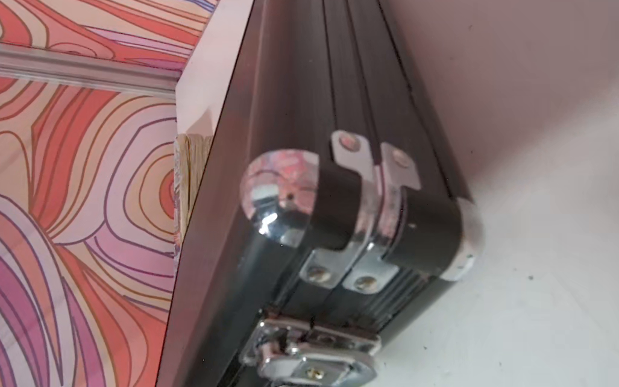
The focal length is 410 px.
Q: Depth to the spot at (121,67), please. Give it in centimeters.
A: Approximately 71.2 cm.
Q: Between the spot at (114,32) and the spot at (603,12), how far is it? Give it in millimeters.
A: Approximately 652 mm.
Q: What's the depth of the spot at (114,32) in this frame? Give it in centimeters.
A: Approximately 63.2 cm.
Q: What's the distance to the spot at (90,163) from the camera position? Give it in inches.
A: Approximately 26.8 in.
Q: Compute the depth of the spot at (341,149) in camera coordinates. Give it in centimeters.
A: Approximately 10.4 cm.
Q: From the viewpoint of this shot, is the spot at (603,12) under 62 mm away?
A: No.
